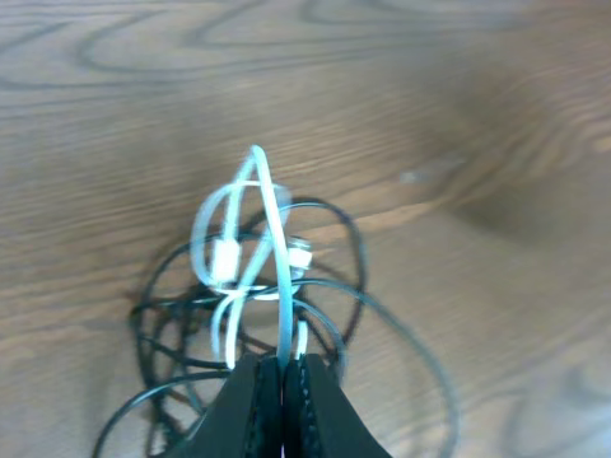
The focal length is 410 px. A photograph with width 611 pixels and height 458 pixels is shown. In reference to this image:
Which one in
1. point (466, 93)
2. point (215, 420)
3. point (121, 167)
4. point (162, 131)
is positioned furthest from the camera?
point (466, 93)

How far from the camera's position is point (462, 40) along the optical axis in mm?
517

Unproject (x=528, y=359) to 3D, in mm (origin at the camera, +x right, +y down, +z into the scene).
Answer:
(204, 120, 389)

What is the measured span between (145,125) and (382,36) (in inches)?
11.44

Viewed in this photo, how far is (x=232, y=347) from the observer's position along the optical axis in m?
0.315

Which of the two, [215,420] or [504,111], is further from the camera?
[504,111]

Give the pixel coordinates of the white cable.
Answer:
(257,191)

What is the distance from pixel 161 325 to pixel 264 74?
261 mm

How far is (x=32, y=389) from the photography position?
0.268 metres

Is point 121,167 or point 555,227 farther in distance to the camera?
point 555,227

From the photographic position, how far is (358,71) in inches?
17.73

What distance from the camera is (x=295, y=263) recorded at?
0.352 m

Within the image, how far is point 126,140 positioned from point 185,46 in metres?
0.120

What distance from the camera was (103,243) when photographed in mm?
313

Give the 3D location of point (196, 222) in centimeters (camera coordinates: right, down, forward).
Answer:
(-9.1, -0.6, 34.1)

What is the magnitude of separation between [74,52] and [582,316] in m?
0.546

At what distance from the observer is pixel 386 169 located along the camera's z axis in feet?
1.364

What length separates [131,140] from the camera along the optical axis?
0.349 meters
